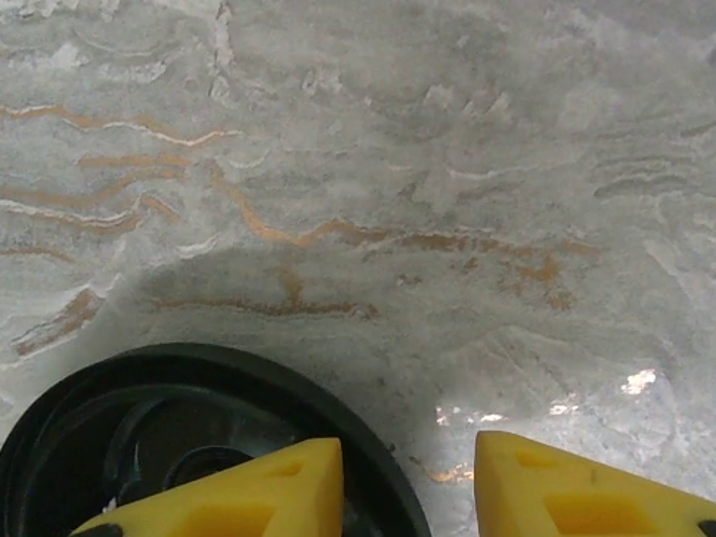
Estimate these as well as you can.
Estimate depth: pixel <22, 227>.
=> Pixel <22, 227> has a depth from the camera of 12.6 cm.
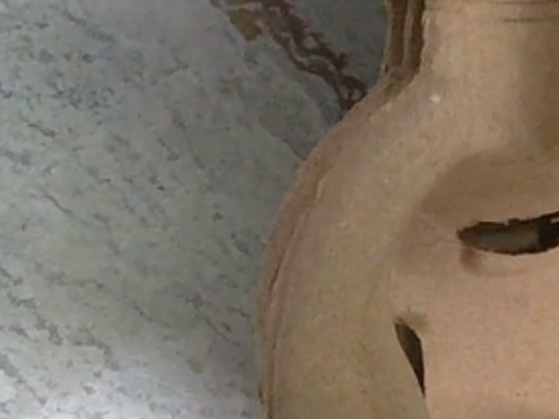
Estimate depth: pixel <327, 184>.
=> Pixel <327, 184> has a depth from the camera of 8.2 cm.
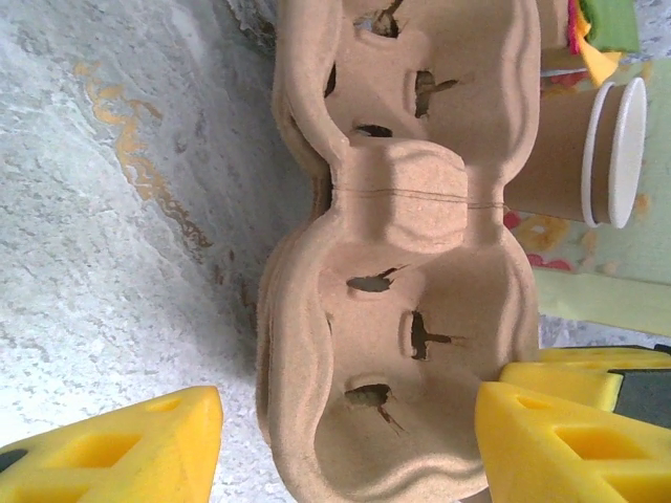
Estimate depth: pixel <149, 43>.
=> Pixel <149, 43> has a depth from the camera of 13.3 cm.
